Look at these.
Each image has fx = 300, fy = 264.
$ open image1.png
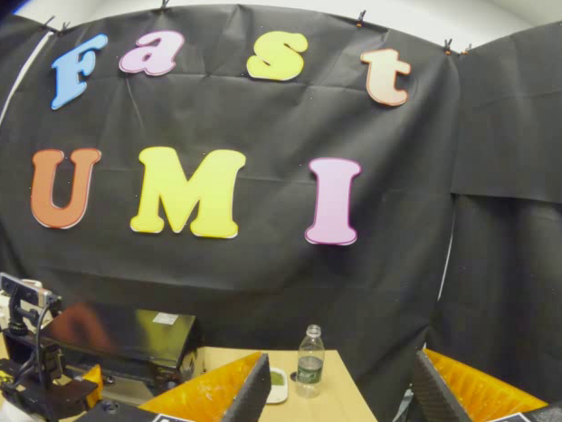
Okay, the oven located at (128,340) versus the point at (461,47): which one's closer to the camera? oven located at (128,340)
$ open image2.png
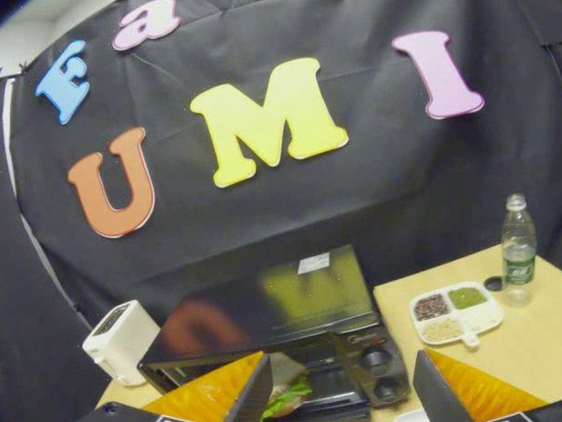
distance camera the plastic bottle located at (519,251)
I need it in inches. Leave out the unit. 13.5
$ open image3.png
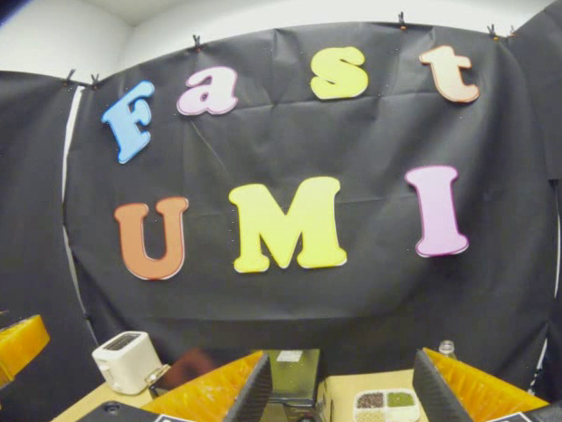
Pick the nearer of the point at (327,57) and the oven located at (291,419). oven located at (291,419)
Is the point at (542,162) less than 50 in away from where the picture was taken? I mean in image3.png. yes
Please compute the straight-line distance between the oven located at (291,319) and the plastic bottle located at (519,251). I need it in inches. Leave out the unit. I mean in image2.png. 14.6
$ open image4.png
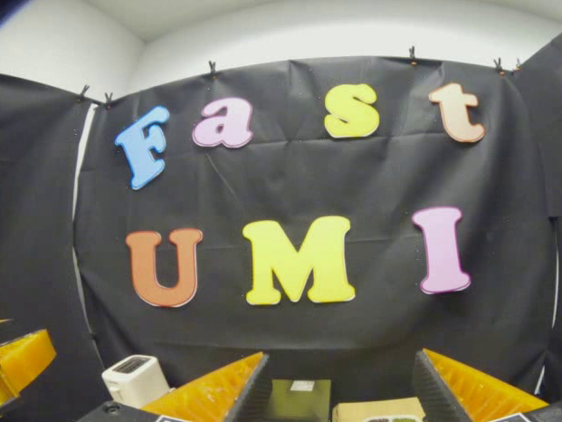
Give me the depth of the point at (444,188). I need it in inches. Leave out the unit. 32.4
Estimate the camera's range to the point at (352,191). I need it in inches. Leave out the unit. 35.5
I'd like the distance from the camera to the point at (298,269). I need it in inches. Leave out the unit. 35.4
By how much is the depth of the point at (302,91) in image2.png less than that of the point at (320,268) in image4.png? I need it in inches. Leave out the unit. 8.0
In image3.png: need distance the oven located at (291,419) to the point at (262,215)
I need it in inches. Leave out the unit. 25.9
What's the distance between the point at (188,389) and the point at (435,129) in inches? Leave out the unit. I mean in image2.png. 29.1
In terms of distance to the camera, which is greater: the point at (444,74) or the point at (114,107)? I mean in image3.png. point at (114,107)
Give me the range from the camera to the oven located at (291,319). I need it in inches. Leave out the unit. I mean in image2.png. 12.4
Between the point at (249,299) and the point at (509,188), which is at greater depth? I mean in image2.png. point at (509,188)
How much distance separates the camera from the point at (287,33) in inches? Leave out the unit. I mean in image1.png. 34.9
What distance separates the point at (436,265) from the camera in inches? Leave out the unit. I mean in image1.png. 35.5
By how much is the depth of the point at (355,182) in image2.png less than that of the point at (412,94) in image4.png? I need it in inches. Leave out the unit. 9.0
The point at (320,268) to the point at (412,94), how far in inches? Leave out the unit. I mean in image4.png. 30.8
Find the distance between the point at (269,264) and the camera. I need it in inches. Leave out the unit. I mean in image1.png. 34.4
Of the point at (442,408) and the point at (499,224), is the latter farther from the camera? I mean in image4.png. yes
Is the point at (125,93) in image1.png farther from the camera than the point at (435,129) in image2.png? yes
